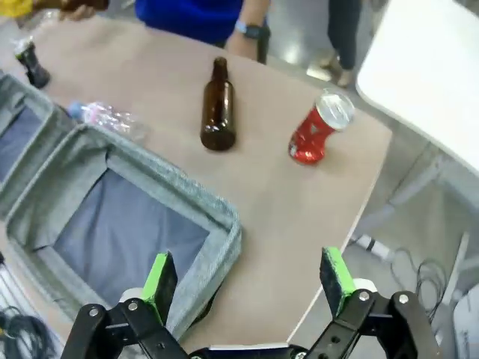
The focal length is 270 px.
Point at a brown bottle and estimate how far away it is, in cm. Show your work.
Location: (218, 131)
Endpoints: (203, 103), (233, 103)
Span in the image = 233 - 203 = 30 px
Real span ≈ 4.5 cm
Distance from the camera = focal length · real span / span in the image = 270 · 4.5 / 30 = 40.5 cm
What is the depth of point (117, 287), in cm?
32.2
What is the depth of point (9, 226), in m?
0.284
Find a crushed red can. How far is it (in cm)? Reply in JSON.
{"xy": [331, 114], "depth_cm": 29.9}
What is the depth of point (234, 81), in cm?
48.4
